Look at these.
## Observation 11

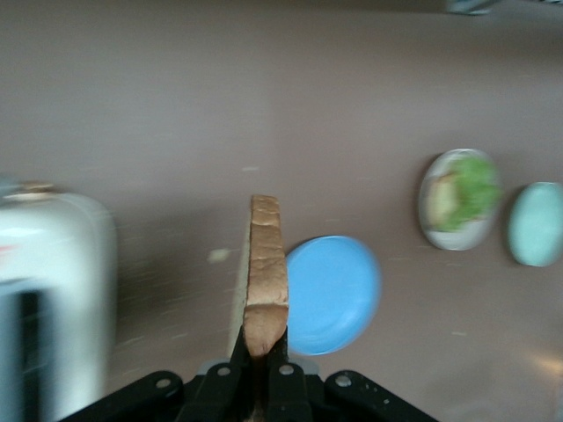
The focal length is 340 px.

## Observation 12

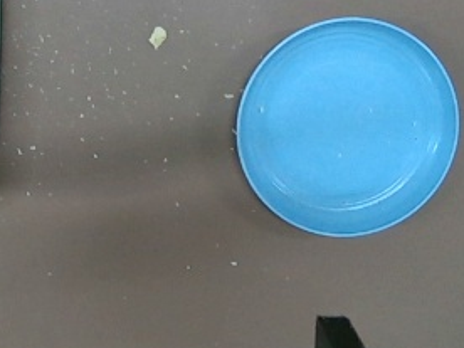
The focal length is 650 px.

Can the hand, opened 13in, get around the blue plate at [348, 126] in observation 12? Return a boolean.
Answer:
true
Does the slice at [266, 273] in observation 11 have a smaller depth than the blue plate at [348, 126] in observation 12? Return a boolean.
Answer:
true
